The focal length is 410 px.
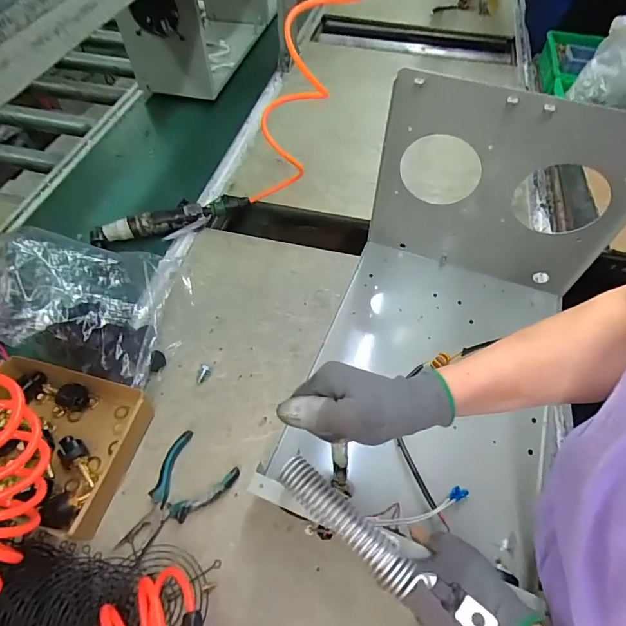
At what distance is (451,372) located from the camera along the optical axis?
32.9 cm

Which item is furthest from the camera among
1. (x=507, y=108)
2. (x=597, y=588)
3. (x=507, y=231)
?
(x=507, y=231)

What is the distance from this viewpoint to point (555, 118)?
45.8cm

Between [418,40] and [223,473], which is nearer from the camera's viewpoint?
[223,473]

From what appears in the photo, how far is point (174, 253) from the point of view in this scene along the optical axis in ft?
2.459

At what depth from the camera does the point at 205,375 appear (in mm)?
600

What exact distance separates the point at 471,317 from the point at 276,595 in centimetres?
46.2

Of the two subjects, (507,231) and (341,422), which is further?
(507,231)

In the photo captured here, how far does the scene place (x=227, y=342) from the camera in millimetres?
640

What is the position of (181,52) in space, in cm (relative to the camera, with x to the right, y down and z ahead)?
(-31.2, -61.7, 96.8)

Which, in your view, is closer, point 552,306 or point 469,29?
point 552,306

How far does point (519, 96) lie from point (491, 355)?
1.010 feet

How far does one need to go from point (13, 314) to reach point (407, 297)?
1.949ft

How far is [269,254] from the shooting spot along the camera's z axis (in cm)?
74.2

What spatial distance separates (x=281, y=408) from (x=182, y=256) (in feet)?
1.671

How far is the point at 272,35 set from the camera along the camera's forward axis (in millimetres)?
1060

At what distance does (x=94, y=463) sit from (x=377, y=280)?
0.490 metres

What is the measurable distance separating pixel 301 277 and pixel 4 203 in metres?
0.616

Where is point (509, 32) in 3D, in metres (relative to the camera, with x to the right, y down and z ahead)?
(0.577, -0.826, 1.203)

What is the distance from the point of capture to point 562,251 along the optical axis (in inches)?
23.41

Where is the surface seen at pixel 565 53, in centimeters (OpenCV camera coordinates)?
(58.2, -59.7, 94.1)

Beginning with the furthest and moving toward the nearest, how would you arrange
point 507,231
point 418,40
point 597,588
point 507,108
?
point 418,40, point 507,231, point 507,108, point 597,588

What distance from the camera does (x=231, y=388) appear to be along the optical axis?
595 mm
